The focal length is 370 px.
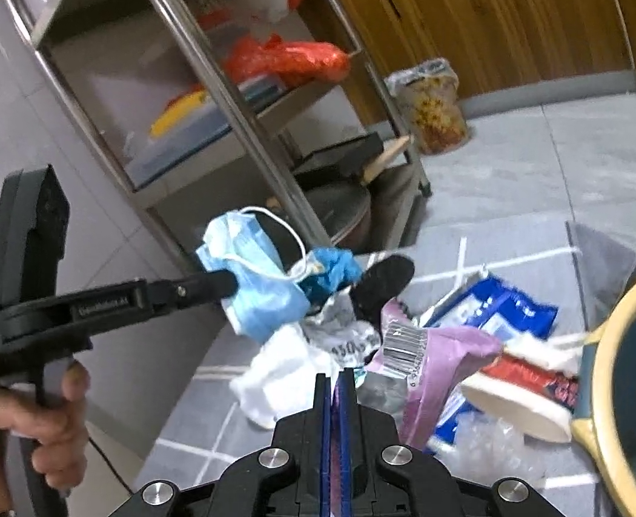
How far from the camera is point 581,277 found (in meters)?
0.30

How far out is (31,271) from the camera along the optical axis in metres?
0.16

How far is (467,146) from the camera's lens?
1191 mm

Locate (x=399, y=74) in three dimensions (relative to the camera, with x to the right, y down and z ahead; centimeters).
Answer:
(25.9, -61.3, 110.5)

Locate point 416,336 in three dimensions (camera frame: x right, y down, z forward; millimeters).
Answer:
(41, 32, 149)

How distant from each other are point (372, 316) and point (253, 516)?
0.975 ft

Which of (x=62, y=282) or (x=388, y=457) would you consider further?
(x=62, y=282)

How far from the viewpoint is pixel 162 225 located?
71.9cm

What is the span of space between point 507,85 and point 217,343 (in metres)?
1.36

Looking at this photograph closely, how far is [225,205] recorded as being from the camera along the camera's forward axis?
3.078ft

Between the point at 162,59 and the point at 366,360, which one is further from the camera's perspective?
the point at 162,59

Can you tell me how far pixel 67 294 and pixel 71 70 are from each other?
759mm

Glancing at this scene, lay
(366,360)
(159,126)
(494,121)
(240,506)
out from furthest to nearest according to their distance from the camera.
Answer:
(494,121) → (159,126) → (366,360) → (240,506)

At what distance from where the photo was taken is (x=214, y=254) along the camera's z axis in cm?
24.6

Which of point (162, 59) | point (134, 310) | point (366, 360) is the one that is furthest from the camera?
point (162, 59)

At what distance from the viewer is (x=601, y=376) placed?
7.60 inches

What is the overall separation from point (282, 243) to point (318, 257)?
0.27 m

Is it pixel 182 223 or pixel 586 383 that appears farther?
pixel 182 223

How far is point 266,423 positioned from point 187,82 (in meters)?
0.87

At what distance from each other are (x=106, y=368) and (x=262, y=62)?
2.083 feet

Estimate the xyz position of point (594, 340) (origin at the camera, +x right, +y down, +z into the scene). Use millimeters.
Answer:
(211, 58, 222)

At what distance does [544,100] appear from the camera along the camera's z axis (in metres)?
1.17

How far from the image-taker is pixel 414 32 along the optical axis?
121.5cm
